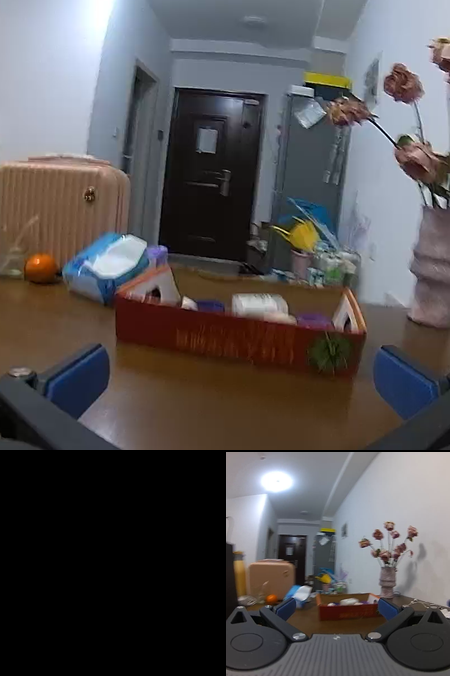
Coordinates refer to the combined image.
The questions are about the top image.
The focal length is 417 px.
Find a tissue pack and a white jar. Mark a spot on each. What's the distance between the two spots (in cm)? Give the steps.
Tissue pack: pixel (105, 266), depth ≈ 69.8 cm
White jar: pixel (260, 304), depth ≈ 65.8 cm
Gap across the image ≈ 27.3 cm
Depth gap = 69.8 - 65.8 = 4.0 cm
Straight-line distance = √(gap across the image² + depth gap²) = √(27.3² + 4.0²) = 27.6 cm
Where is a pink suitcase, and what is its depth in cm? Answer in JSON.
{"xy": [58, 205], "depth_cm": 79.7}
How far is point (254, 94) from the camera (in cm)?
488.7
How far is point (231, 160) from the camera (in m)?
5.022
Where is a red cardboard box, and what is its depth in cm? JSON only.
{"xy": [242, 342], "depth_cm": 51.1}
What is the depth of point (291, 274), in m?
3.232
